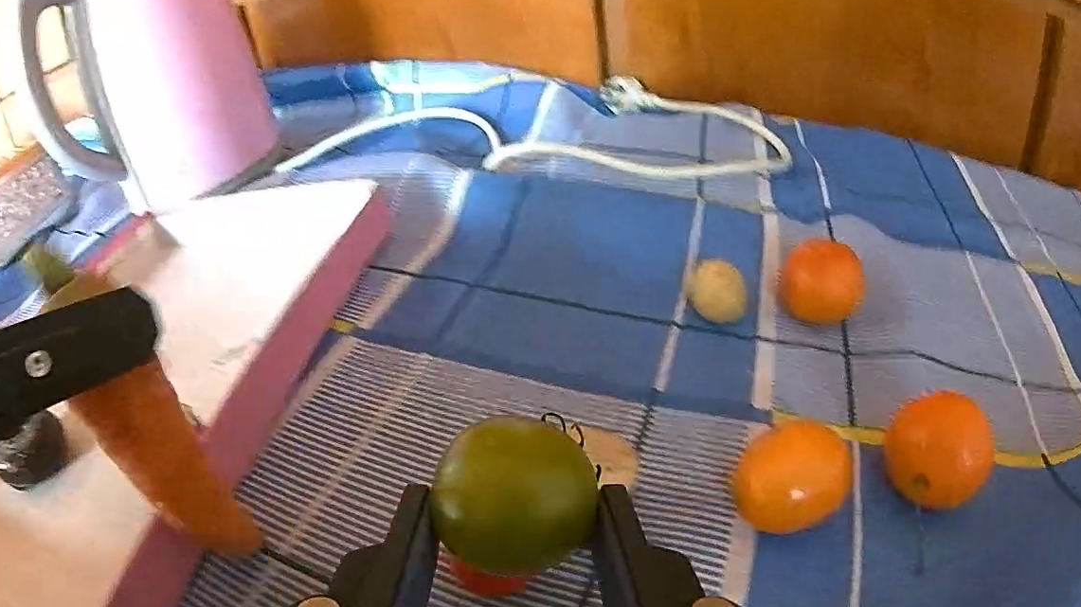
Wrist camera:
Q1. To get the small pale yellowish fruit at (x=717, y=290) sharp after focusing on the tomato at (x=512, y=508), would the focus have to move closer in?
A1. no

Q2. Which way should a wrist camera swing, right or left, to re-center its view from the small pale yellowish fruit at (x=717, y=290) to the tomato at (x=512, y=508)?
A2. left

Q3. For someone facing the camera, would it be right to tell them the small pale yellowish fruit at (x=717, y=290) is on their left compared to the tomato at (x=512, y=508)?
A3. yes

Q4. Moving at the same steady speed straight from the camera, which could the gripper reach first, the small pale yellowish fruit at (x=717, y=290) or the tomato at (x=512, y=508)?
A4. the tomato

